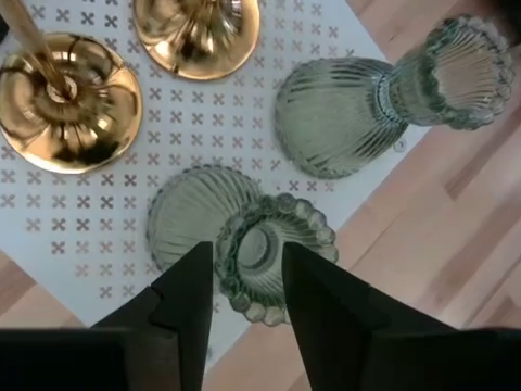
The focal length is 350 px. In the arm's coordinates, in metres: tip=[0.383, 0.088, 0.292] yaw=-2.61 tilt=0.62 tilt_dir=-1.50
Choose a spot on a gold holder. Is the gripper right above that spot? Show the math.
Gold holder: pixel (198, 33)
Spot straight below the gripper: (236, 261)
Gap right in the picture: about -0.005 m
Gap up in the picture: about 0.117 m
Picture right, in the arm's axes = (cos(yaw), sin(yaw)) = (cos(-2.61), sin(-2.61)) = (-0.862, -0.507)
Picture up, in the arm's axes = (-sin(yaw), cos(yaw)) = (0.507, -0.862)
Move = gap right * picture right + gap up * picture up = -0.005 * (-0.862, -0.507) + 0.117 * (0.507, -0.862) = (0.064, -0.098) m
Target = tip + move = (0.383, 0.088) + (0.064, -0.098) = (0.447, -0.010) m
Length of the move = sqrt(0.064^2 + (-0.098)^2) = 0.117 m
Lined up (within 0.02 m)? 0.117 >= 0.02, so no
